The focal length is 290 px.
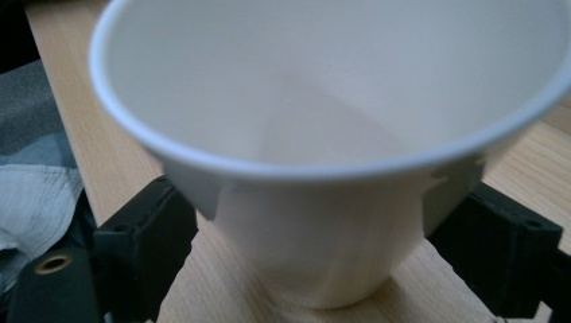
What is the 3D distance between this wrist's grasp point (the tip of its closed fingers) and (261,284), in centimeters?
5.0

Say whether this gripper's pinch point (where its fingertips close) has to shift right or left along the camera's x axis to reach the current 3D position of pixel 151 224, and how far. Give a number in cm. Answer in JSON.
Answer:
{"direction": "left", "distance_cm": 3.9}

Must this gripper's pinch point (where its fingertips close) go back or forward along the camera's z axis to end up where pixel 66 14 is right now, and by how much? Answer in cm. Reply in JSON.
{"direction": "forward", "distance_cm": 16.9}

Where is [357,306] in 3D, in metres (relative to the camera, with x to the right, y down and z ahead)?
(0.028, 0.057, 0.114)

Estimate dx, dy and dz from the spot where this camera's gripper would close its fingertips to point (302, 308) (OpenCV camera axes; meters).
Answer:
(-0.002, 0.052, 0.003)

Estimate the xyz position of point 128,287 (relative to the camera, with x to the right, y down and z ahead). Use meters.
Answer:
(-0.033, 0.027, 0.062)

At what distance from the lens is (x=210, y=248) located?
0.13 metres

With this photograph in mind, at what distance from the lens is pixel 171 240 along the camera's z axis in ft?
0.25

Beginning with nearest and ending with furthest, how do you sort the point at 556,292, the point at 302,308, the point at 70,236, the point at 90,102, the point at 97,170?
the point at 556,292 < the point at 302,308 < the point at 97,170 < the point at 90,102 < the point at 70,236

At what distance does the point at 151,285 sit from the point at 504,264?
0.259ft

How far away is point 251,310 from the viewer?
0.385 feet

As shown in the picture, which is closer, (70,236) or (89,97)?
(89,97)

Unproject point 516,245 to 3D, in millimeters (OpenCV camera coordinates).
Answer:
(49, 18, 62)

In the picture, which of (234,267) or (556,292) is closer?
(556,292)

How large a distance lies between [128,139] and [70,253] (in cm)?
13.3

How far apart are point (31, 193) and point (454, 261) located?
1.077 feet

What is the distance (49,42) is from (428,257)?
0.33 metres

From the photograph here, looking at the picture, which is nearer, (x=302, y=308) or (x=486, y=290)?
(x=486, y=290)

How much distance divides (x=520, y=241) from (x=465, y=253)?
0.052 feet

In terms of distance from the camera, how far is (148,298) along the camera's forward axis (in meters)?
0.06

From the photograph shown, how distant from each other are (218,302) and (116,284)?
0.221 ft

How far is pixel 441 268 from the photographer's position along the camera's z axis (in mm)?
118

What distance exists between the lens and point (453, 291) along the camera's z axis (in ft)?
0.37

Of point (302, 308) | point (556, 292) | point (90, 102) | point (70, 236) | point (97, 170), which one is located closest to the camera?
point (556, 292)

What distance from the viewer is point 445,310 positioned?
110 mm

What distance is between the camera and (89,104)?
0.20m

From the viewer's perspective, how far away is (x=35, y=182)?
26.6 centimetres
